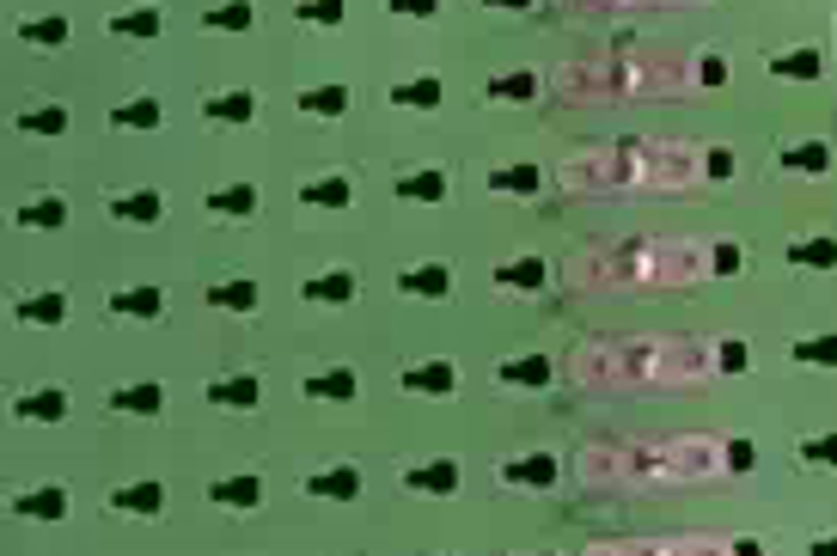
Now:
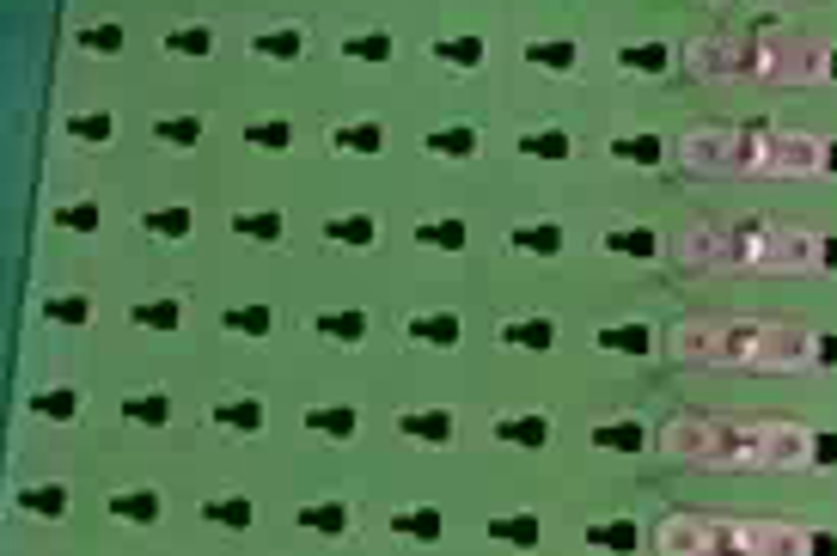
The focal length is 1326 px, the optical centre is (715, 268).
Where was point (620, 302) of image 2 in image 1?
[516, 335]
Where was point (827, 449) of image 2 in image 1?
[740, 457]
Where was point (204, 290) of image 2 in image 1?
[87, 375]
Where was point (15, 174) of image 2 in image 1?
out of view
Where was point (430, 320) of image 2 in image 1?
[325, 377]
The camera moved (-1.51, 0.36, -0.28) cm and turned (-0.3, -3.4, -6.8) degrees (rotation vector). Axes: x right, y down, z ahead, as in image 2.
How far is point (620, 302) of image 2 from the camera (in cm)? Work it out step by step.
In image 1: (516, 335)
Lens distortion: small
Corrected for the turn = (516, 335) rotated by (0.3, 3.4, 6.8) degrees = (590, 308)
Disparity in x = 590 - 620 = -30 px
Pixels from centre = 590 - 715 = -125 px
Depth = (focal length * move right - pixels from centre * move ahead) / disparity = (1326 * (-1.51) - (-125) * (-0.28)) / (-30) = (-2002.26 - 35) / (-30) = -2037.26 / (-30) = 67.9 cm
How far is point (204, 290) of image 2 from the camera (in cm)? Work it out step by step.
In image 1: (87, 375)
Lens distortion: small
Corrected for the turn = (87, 375) rotated by (0.3, 3.4, 6.8) degrees = (173, 297)
Disparity in x = 173 - 204 = -31 px
Pixels from centre = 173 - 715 = -542 px
Depth = (focal length * move right - pixels from centre * move ahead) / disparity = (1326 * (-1.51) - (-542) * (-0.28)) / (-31) = (-2002.26 - 151.76) / (-31) = -2154.02 / (-31) = 69.5 cm
